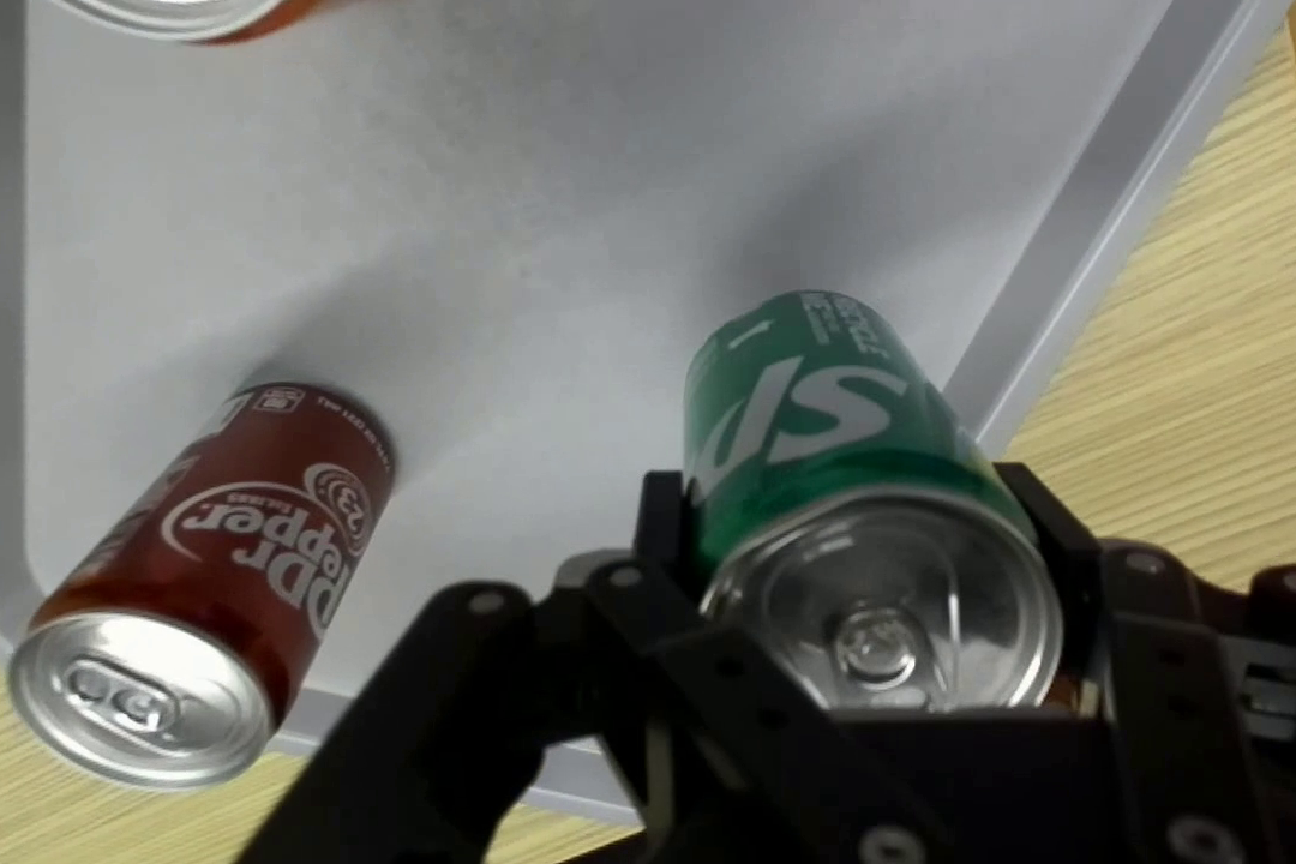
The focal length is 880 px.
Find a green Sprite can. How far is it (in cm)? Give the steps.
Pixel: (865, 556)
Edges: (693, 516), (1007, 490)
Size in the image = sqrt((1007 - 693)^2 + (516 - 490)^2) = 315 px
Real size ≈ 4.9 cm
Depth = focal length * real size / size in the image = 880 * 4.9 / 315 = 13.7 cm
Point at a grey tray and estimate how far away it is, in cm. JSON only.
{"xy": [444, 202], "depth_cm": 24.2}
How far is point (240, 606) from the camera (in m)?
0.192
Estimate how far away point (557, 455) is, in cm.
28.3
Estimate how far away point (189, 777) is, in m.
0.202
